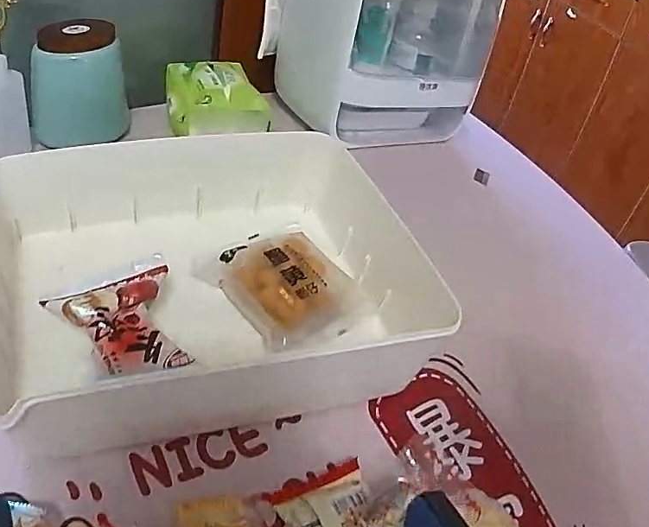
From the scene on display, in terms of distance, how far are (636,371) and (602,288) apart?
4.86 inches

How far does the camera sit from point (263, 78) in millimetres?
730

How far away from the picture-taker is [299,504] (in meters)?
0.304

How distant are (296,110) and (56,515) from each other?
54.5 centimetres

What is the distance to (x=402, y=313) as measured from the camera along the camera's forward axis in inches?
16.48

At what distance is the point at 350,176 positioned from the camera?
1.560ft

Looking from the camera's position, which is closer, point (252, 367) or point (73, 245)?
point (252, 367)

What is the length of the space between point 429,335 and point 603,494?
23.4 cm

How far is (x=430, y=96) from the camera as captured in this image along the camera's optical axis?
64.0cm

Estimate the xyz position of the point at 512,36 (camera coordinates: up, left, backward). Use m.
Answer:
(0.967, -0.833, -2.018)

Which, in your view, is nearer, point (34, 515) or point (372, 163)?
point (34, 515)

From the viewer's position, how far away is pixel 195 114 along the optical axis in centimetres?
55.0

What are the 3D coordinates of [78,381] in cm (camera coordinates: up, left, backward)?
(-8.1, 17.1, -33.7)

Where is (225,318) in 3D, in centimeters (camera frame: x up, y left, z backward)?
(-4.3, 7.8, -41.3)

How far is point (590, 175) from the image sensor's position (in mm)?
1906

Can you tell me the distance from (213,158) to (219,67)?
0.665 ft

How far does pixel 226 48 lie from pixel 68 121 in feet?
0.858

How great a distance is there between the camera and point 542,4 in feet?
6.083

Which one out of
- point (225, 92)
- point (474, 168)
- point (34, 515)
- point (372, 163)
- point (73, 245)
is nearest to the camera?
point (34, 515)

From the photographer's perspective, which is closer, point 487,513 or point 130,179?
point 487,513

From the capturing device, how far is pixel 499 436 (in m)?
0.400

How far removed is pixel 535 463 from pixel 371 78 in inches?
16.71

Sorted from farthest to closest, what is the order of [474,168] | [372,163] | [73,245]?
[474,168], [372,163], [73,245]
